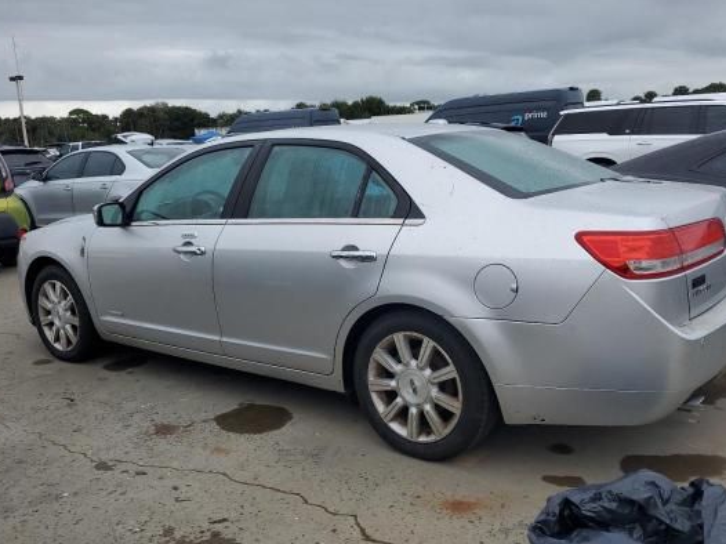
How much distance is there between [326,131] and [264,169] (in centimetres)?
40

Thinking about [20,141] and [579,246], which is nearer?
[579,246]

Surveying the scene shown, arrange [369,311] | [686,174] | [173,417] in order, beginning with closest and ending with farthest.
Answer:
[369,311] → [173,417] → [686,174]

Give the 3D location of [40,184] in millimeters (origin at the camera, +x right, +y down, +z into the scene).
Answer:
(-4843, -1316, 11569)

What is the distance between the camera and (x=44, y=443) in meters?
3.91

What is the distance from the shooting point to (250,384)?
4.65 m

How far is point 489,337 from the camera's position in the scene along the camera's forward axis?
307 centimetres

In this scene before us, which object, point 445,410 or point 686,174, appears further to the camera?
point 686,174

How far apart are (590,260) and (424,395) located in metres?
0.96

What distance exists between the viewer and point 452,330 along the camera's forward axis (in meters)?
3.20

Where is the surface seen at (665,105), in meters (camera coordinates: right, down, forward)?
(4.09, -2.24, 10.21)

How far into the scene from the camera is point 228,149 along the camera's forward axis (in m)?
4.28

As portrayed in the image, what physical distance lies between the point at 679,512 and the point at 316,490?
1.49 m

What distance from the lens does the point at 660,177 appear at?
17.8 feet

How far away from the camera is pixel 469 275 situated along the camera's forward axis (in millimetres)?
3104

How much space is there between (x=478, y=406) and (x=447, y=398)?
157mm

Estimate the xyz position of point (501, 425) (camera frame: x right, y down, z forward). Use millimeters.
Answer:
(698, 775, 3809)

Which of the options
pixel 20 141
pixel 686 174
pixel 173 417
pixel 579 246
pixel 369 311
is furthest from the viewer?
pixel 20 141

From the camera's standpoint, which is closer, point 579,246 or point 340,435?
point 579,246

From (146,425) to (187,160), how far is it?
1520mm

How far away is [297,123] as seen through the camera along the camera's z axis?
50.0 feet

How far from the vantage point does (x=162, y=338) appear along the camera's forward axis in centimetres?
449

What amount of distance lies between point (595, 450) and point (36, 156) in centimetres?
1431
